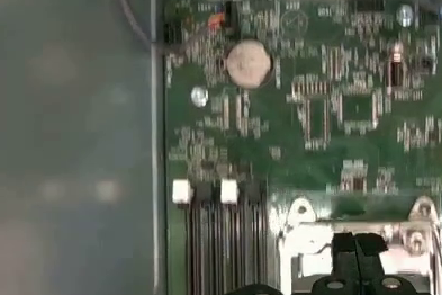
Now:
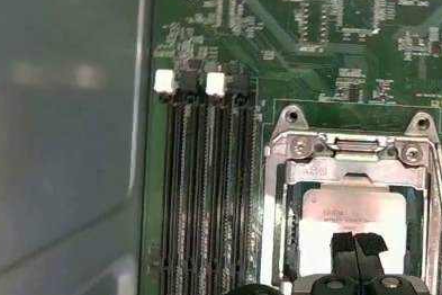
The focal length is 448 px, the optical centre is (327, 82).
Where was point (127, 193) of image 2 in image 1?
[153, 293]
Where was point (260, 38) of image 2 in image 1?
[266, 138]
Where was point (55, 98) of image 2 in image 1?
[87, 241]
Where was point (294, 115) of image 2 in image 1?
[303, 208]
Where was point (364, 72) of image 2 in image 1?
[367, 163]
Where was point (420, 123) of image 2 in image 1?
[421, 207]
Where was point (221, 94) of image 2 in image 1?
[234, 200]
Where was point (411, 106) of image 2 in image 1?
[412, 194]
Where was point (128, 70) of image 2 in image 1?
[146, 181]
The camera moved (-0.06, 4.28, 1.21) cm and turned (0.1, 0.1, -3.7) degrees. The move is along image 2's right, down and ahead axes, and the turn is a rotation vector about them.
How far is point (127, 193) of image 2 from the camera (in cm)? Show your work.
Same point in image 1: (153, 293)
Lens distortion: small
With the camera's turn undone = (153, 293) rotated by (-0.1, -0.1, 3.7) degrees = (139, 282)
Shift in y = 282 - 193 = 89 px
Pixels from centre = 282 - 82 = 200 px
Depth = (focal length × move down - pixels from centre × move ahead) / shift = (448 × 4.28 - 200 × 1.21) / 89 = (1917.44 - 242) / 89 = 1675.44 / 89 = 18.8 cm
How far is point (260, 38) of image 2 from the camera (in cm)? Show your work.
Same point in image 1: (266, 138)
Lens distortion: small
With the camera's turn undone = (266, 138) rotated by (-0.1, -0.1, 3.7) degrees = (262, 135)
Shift in y = 135 - 38 = 97 px
Pixels from centre = 135 - 82 = 53 px
Depth = (focal length × move down - pixels from centre × move ahead) / shift = (448 × 4.28 - 53 × 1.21) / 97 = (1917.44 - 64.13) / 97 = 1853.31 / 97 = 19.1 cm
